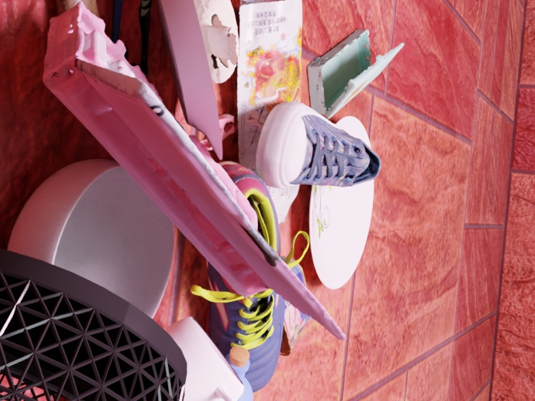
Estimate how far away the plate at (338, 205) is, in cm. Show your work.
Opposite edges: (342, 117), (341, 287)
Physical span across the view: about 22.7 cm
Span in pixels = sqrt((342 - 341)^2 + (287 - 117)^2) = 170 px
Focal length: about 700 px
Distance = focal length * physical span / span in pixels = 700 * 22.7 / 170 = 93.5 cm
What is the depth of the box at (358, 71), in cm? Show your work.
Opposite edges: (321, 114), (402, 43)
Physical span across the view: about 14.4 cm
Span in pixels = sqrt((402 - 321)^2 + (114 - 43)^2) = 108 px
Distance = focal length * physical span / span in pixels = 700 * 14.4 / 108 = 93.3 cm
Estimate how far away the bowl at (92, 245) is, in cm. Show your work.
Opposite edges: (32, 193), (175, 261)
Physical span across the view: about 10.9 cm
Span in pixels = sqrt((175 - 32)^2 + (261 - 193)^2) = 158 px
Distance = focal length * physical span / span in pixels = 700 * 10.9 / 158 = 48.3 cm
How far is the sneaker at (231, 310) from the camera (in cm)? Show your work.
Opposite edges: (224, 162), (253, 395)
Physical span across the view: about 22.0 cm
Span in pixels = sqrt((253 - 224)^2 + (395 - 162)^2) = 235 px
Distance = focal length * physical span / span in pixels = 700 * 22.0 / 235 = 65.5 cm
